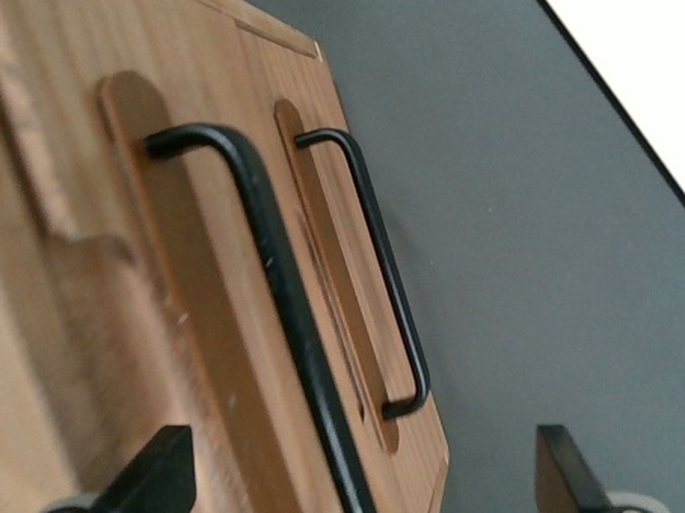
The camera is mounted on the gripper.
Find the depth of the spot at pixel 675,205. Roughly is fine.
39 centimetres.
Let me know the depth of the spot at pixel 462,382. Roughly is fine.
46 centimetres.
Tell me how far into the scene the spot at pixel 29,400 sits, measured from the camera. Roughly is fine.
14 centimetres.
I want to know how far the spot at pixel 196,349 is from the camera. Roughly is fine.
18 centimetres.
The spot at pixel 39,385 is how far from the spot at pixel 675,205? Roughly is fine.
40 centimetres.
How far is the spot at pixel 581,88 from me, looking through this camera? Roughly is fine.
39 centimetres.
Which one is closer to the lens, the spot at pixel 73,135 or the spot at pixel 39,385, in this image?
The spot at pixel 39,385.
